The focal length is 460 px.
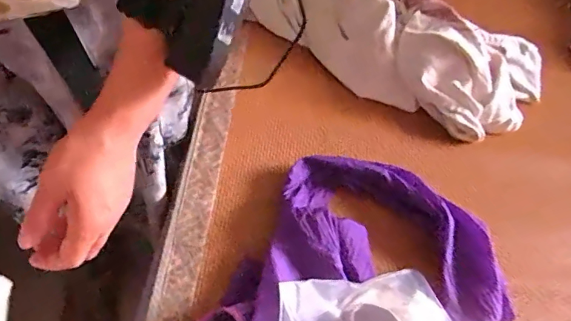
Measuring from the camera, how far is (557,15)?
3.004ft

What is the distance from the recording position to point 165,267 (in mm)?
559

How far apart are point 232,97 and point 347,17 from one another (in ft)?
0.765

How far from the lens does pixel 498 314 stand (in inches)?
22.58

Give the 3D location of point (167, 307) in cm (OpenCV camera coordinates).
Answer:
(-14.2, 17.4, 53.6)

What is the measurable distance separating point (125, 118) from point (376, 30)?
0.527m

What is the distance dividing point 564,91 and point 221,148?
679 mm

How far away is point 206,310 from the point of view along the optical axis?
52.5 centimetres

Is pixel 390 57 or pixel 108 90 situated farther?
pixel 390 57

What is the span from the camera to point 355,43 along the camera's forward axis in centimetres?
75.7

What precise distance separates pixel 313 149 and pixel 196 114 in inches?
7.24

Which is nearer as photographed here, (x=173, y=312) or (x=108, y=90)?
(x=108, y=90)

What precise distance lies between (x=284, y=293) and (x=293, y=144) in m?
0.280

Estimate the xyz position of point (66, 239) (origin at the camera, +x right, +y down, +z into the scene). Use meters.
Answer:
(-0.165, 0.059, 0.325)

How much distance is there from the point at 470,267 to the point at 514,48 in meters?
0.391

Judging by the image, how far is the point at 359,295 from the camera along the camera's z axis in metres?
0.537

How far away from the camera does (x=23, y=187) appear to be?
1.825 ft

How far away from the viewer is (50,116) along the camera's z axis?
0.522 metres

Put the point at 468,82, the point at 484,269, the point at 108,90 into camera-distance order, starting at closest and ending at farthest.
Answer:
the point at 108,90
the point at 484,269
the point at 468,82

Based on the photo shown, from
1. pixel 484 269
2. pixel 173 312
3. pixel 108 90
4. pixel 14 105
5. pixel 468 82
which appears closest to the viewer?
pixel 108 90

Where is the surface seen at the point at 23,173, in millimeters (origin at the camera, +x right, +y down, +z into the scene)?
(-336, 17, 546)

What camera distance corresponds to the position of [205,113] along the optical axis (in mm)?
677

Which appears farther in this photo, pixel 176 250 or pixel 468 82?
pixel 468 82
